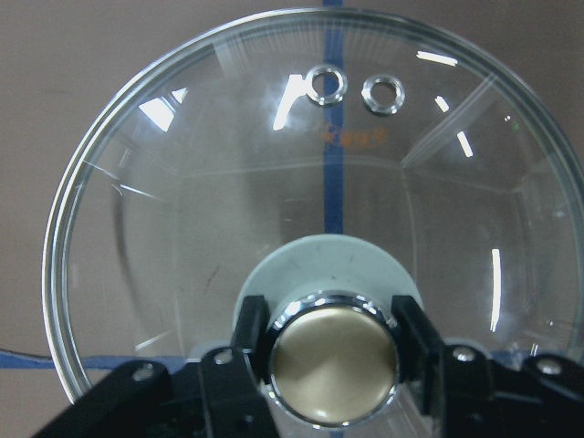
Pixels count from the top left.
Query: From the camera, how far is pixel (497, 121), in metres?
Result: 0.21 m
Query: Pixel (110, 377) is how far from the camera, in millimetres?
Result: 102 mm
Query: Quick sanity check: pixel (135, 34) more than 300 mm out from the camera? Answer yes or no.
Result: no
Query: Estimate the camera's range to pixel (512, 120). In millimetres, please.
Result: 212 mm
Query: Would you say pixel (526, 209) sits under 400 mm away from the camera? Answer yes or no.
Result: yes
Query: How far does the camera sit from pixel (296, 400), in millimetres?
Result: 131 mm
